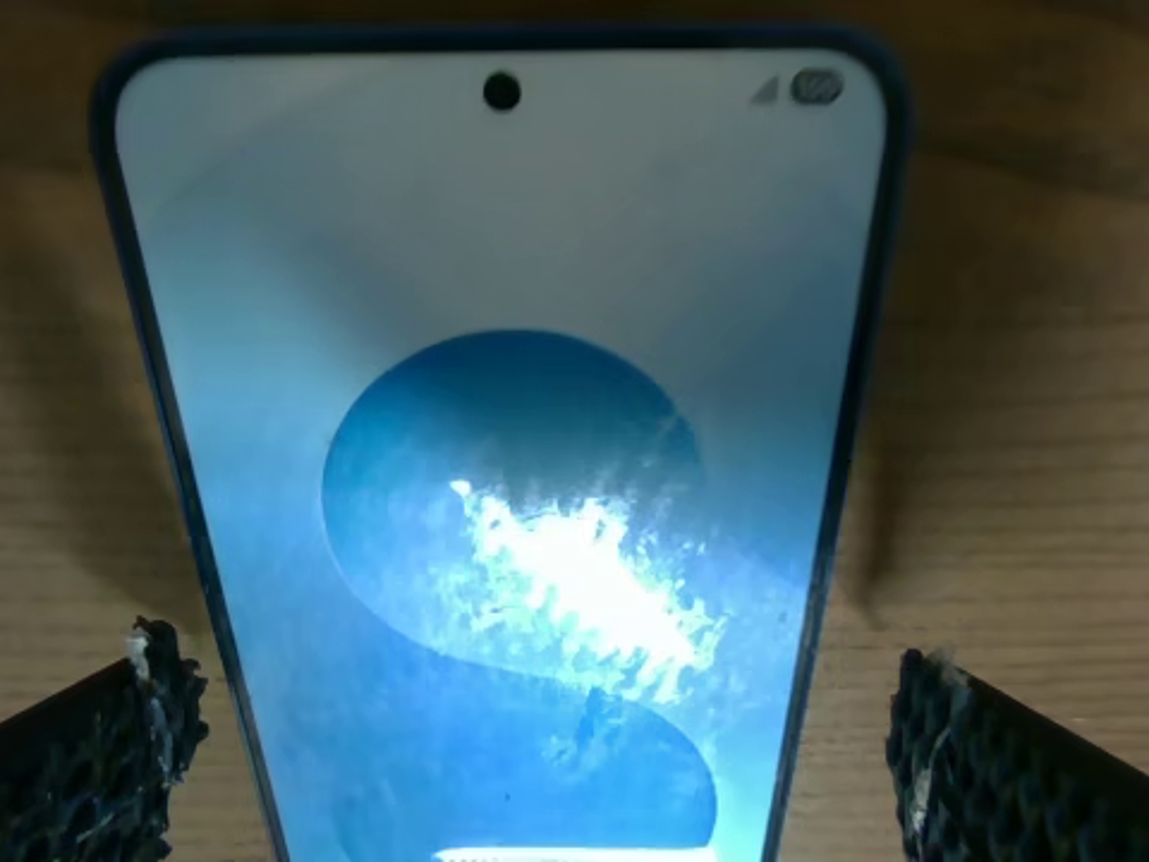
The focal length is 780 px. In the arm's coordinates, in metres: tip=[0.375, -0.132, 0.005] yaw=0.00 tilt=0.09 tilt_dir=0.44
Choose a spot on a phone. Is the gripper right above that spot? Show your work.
Phone: pixel (506, 247)
Going straight down, the gripper lands at: (537, 674)
Offset right in the image ≈ -0.004 m
Offset up in the image ≈ 0.055 m
Image right, in the arm's axes = (cos(yaw), sin(yaw)) = (cos(0.00), sin(0.00)) = (1.000, 0.000)
Image up, in the arm's axes = (-sin(yaw), cos(yaw)) = (0.000, 1.000)
Move = offset right * image right + offset up * image up = -0.004 * (1.000, 0.000) + 0.055 * (0.000, 1.000) = (-0.004, 0.055) m
Goal = tip + move = (0.375, -0.132) + (-0.004, 0.055) = (0.371, -0.077) m
Distance to move = sqrt((-0.004)^2 + 0.055^2) = 0.055 m
Lined up (within 0.02 m)? 0.055 >= 0.02, so no
